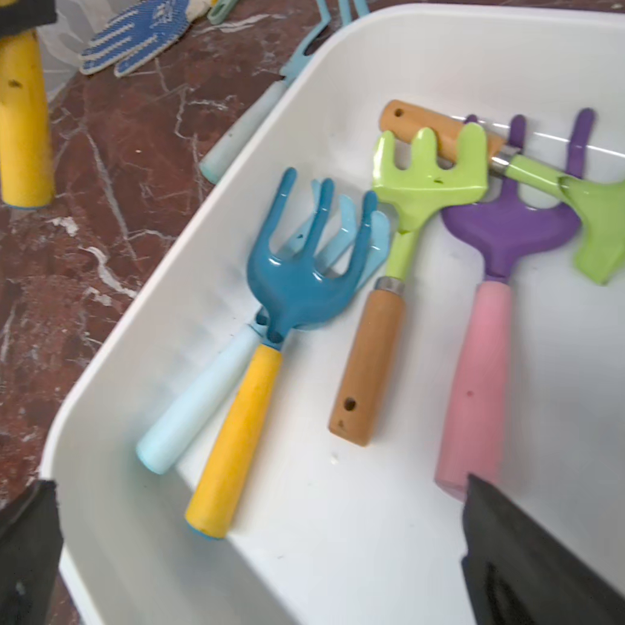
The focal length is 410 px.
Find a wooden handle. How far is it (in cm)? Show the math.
Location: (380, 326)
Edges: (347, 439), (392, 292)
Size in the image = sqrt((392 - 347)^2 + (439 - 292)^2) = 154 px
True size ≈ 7.9 cm
Depth = focal length * true size / size in the image = 410 * 7.9 / 154 = 21.0 cm
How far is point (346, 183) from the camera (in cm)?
30.2
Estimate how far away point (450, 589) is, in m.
0.18
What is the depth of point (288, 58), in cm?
39.8
